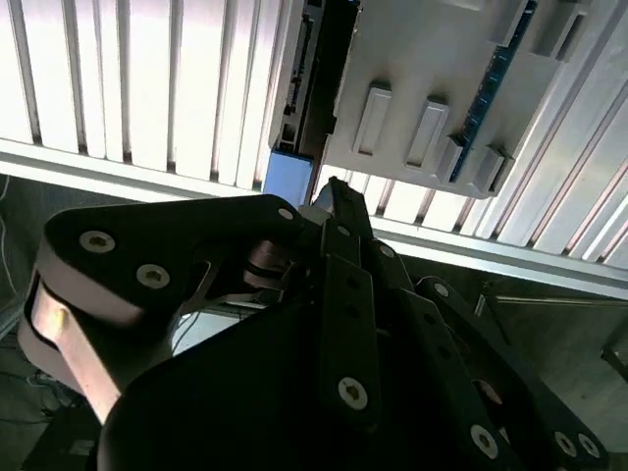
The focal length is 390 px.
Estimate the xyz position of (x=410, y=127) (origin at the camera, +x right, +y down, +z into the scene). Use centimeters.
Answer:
(8.0, -8.7, 32.0)

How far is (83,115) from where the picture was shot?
33.6 cm

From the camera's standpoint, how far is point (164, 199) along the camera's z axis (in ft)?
1.23

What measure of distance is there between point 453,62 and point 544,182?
0.470 feet

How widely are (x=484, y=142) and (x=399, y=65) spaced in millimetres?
98

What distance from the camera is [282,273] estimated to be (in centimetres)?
11.5

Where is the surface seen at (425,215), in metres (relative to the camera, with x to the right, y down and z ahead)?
(0.108, -0.016, 0.374)

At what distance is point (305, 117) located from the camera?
0.575ft

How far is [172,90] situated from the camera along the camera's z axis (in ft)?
1.05

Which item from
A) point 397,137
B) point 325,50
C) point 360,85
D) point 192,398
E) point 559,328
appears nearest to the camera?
point 192,398

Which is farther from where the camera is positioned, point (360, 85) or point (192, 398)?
point (360, 85)

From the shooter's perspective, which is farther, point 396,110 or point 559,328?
point 559,328

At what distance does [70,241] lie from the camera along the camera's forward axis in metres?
0.07

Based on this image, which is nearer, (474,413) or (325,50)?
(474,413)

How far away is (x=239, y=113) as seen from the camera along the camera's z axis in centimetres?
32.7

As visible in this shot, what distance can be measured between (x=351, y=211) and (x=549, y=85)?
0.827ft

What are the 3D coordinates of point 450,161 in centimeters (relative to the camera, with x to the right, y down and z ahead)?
(11.1, -5.7, 31.3)

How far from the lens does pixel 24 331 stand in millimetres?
88

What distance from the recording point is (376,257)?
12.4 cm

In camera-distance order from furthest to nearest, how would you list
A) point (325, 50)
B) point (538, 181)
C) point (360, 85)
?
point (538, 181), point (360, 85), point (325, 50)

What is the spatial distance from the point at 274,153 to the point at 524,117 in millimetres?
239

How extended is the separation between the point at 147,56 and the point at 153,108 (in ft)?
0.14

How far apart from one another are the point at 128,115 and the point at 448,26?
26.9cm
